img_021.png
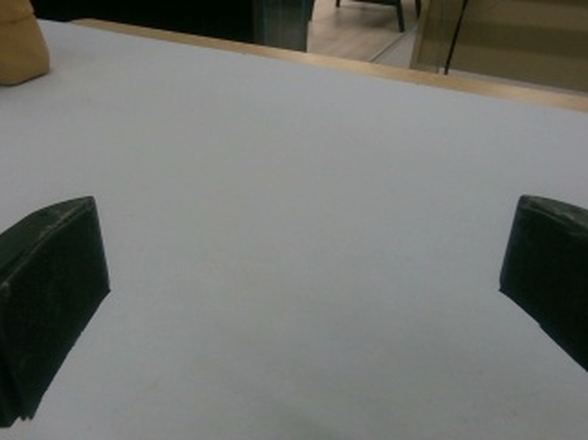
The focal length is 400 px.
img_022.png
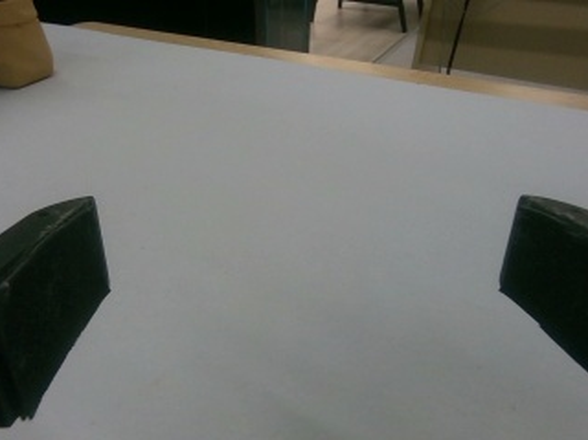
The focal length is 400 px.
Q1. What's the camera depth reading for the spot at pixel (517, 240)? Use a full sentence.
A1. By my estimate, the spot at pixel (517, 240) is 86 mm from the camera.

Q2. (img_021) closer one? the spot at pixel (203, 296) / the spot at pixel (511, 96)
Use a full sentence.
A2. Checking the spot at pixel (203, 296) against the spot at pixel (511, 96), the one with less depth is the spot at pixel (203, 296).

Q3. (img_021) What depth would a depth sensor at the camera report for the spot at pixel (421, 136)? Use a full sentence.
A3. By my estimate, the spot at pixel (421, 136) is 313 mm from the camera.

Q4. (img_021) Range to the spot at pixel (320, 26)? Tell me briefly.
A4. The spot at pixel (320, 26) sits 3282 mm from the camera.

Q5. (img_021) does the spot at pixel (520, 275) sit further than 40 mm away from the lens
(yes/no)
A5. yes

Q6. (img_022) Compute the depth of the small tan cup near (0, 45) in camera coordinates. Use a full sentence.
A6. The z-distance from the camera to the small tan cup near (0, 45) is 360 mm.

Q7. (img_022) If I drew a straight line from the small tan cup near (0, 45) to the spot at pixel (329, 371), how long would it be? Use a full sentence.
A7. The distance separating the small tan cup near (0, 45) and the spot at pixel (329, 371) is roughly 419 mm.

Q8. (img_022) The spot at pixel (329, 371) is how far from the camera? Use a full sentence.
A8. Looking through the camera, the spot at pixel (329, 371) is about 160 mm away.

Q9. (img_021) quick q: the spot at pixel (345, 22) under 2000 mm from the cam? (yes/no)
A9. no

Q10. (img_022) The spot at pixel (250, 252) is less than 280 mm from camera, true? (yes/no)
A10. yes

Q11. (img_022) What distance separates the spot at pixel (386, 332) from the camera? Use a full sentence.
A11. The distance from the camera to the spot at pixel (386, 332) is 174 mm.

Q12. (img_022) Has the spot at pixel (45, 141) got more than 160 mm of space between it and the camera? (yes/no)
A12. yes

